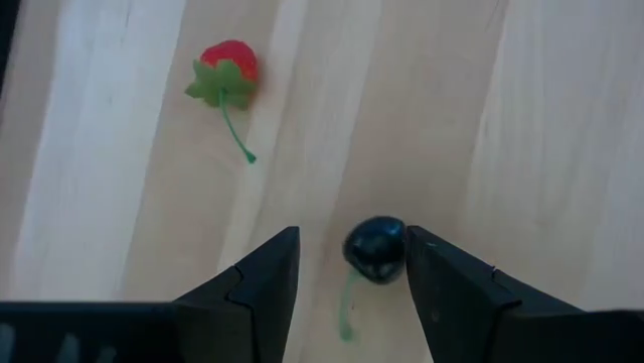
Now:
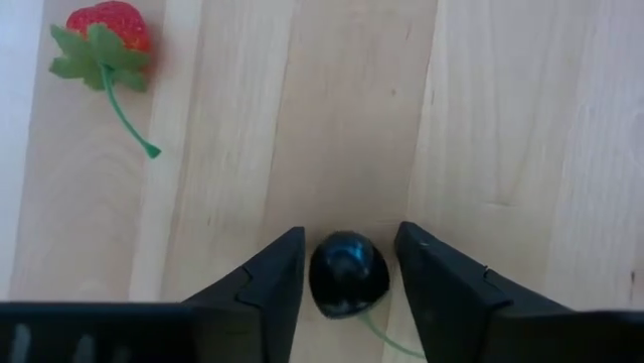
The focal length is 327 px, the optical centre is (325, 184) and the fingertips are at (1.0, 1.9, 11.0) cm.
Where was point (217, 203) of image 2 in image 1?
[295, 203]
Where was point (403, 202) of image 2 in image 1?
[453, 217]
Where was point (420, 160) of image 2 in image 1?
[472, 182]
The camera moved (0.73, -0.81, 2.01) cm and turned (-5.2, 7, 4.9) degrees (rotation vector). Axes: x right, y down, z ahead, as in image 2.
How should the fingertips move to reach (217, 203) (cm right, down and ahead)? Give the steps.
In image 1: (295, 203)
Lens distortion: small
With the camera's turn undone = (295, 203) rotated by (5.2, -7, -4.9) degrees = (255, 178)
Shift in x = 255 − 217 = 38 px
Pixels from centre = 255 − 325 = -70 px
Depth = (focal length × move right − pixels from centre × move ahead) / shift = (327 × 0.73 − (-70) × 2.01) / 38 = (238.71 − (-140.7)) / 38 = 379.41 / 38 = 10.0 cm
Right of the camera = (x − centre x) × depth / focal length = (217 − 325) × 10.0 / 327 = -3.3 cm
Down from the camera = (y − centre y) × depth / focal length = (203 − 184) × 10.0 / 327 = 0.6 cm
From the fingertips = (right, down, depth) − fingertips = (-3.3, 0.6, 10.0) − (1.0, 1.9, 11.0) = (-4.3, -1.3, -1.0) cm
Between the fingers? maybe
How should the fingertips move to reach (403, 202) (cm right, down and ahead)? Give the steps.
In image 1: (453, 217)
Lens distortion: small
With the camera's turn undone = (453, 217) rotated by (5.2, -7, -4.9) degrees = (409, 178)
Shift in y = 178 − 202 = -24 px
Pixels from centre = 178 − 184 = -6 px
Depth = (focal length × move down − pixels from centre × move ahead) / shift = (327 × (-0.81) − (-6) × 2.01) / (-24) = (-264.87 − (-12.06)) / (-24) = -252.81 / (-24) = 10.5 cm
Right of the camera = (x − centre x) × depth / focal length = (403 − 325) × 10.5 / 327 = 2.5 cm
Down from the camera = (y − centre y) × depth / focal length = (202 − 184) × 10.5 / 327 = 0.6 cm
From the fingertips = (right, down, depth) − fingertips = (2.5, 0.6, 10.5) − (1.0, 1.9, 11.0) = (1.5, -1.3, -0.5) cm
Between the fingers? maybe
